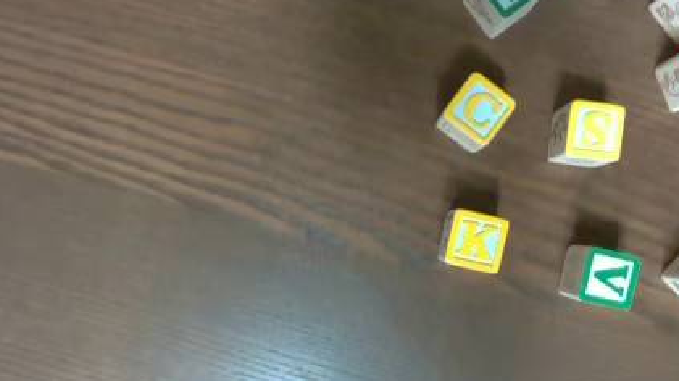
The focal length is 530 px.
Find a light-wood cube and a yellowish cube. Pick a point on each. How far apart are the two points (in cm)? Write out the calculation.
Light-wood cube: pixel (587, 129), depth ~ 28.3 cm
Yellowish cube: pixel (479, 110), depth ~ 28.3 cm
Offset in the image plane ~ 6.0 cm
Depth offset = 28.3 - 28.3 = 0.0 cm
Total distance = sqrt(offset in the image plane**2 + depth offset**2) = sqrt(6.0**2 + 0.0**2) = 6.0 cm
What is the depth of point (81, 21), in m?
0.311
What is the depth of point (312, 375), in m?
0.320
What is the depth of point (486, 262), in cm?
28.7
